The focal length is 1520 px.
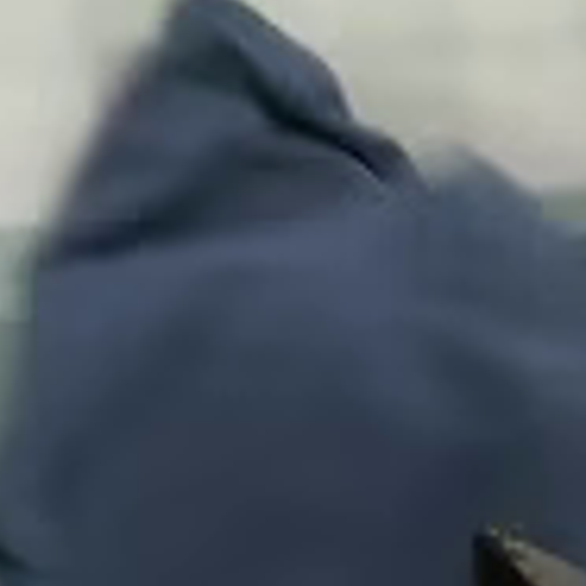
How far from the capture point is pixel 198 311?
1.275 feet

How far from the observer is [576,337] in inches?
17.05

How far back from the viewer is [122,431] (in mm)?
376

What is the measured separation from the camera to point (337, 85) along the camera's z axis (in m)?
0.414

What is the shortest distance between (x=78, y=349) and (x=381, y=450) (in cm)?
8.6

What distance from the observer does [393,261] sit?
1.355 ft

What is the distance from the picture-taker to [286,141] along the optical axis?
40.5 centimetres

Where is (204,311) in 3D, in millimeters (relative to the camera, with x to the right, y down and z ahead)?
(-23, 5, 389)

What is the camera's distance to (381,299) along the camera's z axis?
409 mm

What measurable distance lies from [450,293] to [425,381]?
0.086 feet

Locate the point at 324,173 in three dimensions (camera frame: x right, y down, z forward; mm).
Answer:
(8, -32, 408)

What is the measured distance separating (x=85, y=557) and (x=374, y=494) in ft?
0.265

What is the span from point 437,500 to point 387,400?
0.100 ft

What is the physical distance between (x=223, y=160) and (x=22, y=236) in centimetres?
5.8

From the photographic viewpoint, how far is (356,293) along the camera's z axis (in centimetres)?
40.7

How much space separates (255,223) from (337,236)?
2.4cm

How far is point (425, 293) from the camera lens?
415 mm

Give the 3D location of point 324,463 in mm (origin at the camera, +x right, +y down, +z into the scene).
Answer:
(8, 45, 397)
